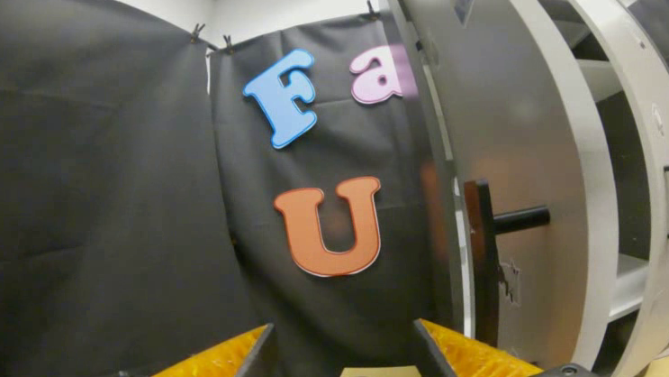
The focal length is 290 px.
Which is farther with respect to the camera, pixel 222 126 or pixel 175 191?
pixel 222 126

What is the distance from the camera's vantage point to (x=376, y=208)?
2.870 feet

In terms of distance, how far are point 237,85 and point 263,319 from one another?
93.8 cm

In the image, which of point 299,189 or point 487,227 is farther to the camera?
point 299,189

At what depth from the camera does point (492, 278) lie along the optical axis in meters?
0.105

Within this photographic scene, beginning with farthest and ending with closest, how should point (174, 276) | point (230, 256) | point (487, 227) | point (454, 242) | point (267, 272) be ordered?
point (267, 272)
point (230, 256)
point (174, 276)
point (454, 242)
point (487, 227)

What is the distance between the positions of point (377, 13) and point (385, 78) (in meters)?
0.307

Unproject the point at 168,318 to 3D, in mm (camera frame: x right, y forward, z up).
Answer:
(-427, 573, -367)

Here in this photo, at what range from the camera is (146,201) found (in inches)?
23.88

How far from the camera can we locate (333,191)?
2.949 feet

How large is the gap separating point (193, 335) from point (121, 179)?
49.6 cm

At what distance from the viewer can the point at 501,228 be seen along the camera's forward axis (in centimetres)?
10.9

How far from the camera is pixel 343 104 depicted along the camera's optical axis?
872mm

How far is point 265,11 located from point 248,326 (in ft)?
5.087

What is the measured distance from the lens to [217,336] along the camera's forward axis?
26.84 inches

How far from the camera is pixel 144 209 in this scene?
599 mm

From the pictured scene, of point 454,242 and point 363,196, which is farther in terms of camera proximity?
point 363,196

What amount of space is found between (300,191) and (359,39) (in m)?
0.624

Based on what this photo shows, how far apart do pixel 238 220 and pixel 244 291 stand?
10.35 inches

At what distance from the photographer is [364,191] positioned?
0.881 m

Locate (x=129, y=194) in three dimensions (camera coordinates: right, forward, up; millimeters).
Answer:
(-494, 566, -10)

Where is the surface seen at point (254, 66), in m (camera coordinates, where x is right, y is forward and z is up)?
(-0.285, 0.904, 0.488)

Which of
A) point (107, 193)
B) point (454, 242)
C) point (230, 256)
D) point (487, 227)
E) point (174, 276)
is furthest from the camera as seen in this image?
point (230, 256)
